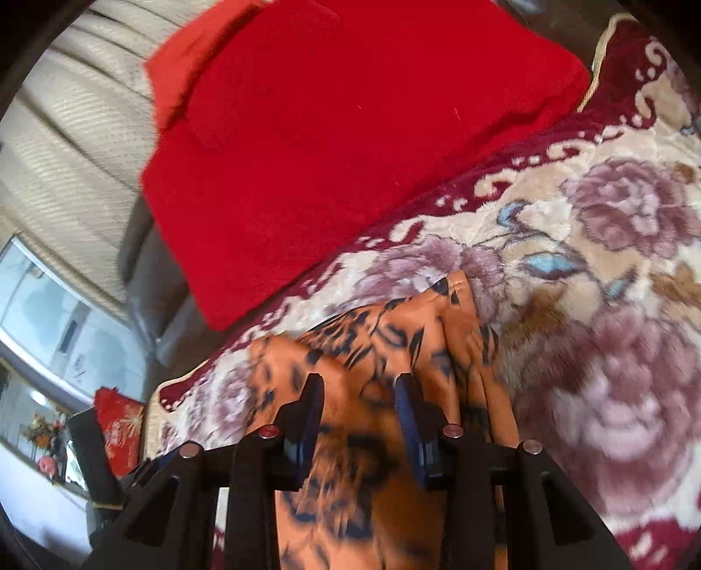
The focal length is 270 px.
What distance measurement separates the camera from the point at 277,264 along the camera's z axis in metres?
0.459

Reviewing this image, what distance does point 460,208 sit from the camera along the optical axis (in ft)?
0.814

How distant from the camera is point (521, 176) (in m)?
0.209

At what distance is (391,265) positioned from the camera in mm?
261

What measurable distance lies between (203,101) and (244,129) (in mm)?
161

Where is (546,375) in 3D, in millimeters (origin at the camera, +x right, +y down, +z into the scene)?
(111, 39, 124)

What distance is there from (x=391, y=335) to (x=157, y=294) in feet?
2.664

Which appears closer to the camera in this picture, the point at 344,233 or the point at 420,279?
the point at 420,279

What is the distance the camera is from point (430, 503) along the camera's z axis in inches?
3.44

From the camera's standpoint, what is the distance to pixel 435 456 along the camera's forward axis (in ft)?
0.228

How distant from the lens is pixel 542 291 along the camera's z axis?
151 mm

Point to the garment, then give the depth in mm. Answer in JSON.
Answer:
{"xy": [377, 347], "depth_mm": 154}

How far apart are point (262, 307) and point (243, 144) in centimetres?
31.7

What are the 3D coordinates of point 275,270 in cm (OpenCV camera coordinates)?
(-14.2, -6.8, 46.5)

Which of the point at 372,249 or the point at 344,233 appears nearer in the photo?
the point at 372,249

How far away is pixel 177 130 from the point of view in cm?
42.1

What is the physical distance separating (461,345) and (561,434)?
80mm

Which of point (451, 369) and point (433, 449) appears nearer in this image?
point (433, 449)
